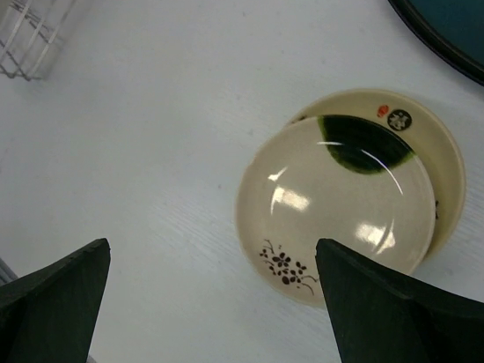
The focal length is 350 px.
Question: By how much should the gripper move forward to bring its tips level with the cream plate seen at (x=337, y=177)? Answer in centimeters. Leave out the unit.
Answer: 11.6

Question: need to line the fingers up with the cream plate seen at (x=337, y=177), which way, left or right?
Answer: right

